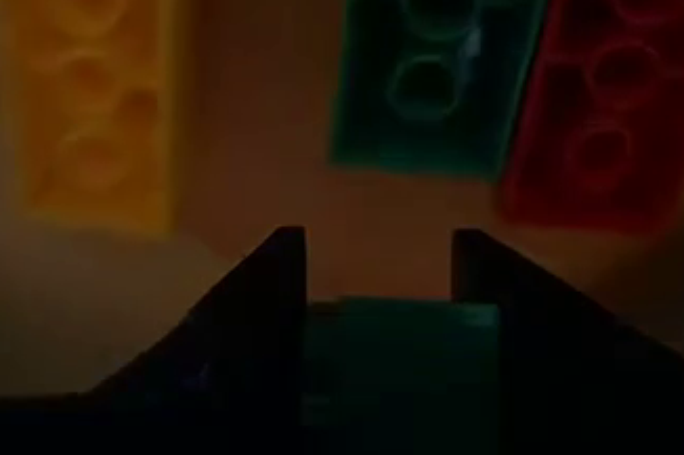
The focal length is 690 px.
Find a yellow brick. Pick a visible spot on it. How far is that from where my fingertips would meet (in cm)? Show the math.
Where the fingertips would meet: at (385, 251), depth ≈ 10.9 cm
Yellow brick: at (84, 53), depth ≈ 12.1 cm
Ahead = object depth − fingertip depth = 12.1 − 10.9 = 1.2 cm
Right of the fingertips ≈ -5.2 cm
Down from the fingertips ≈ -3.3 cm
Straight-line distance = √(ahead² + right² + down²) = √(1.2² + (-5.2)² + (-3.3)²) = 6.3 cm
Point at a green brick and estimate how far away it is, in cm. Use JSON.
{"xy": [397, 336], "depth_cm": 8.0}
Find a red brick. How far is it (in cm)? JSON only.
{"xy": [628, 51], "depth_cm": 11.4}
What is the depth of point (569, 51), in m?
0.113
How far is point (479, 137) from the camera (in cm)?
12.4
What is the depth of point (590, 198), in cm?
12.9
